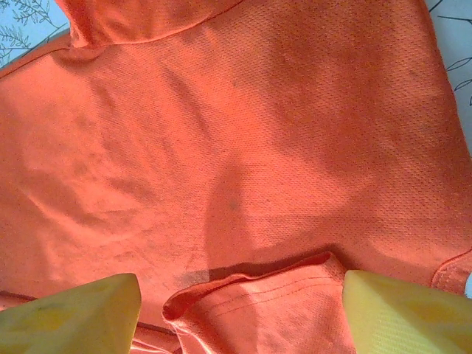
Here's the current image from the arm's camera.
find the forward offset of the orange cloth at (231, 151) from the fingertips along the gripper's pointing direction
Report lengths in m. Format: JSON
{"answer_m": 0.093}
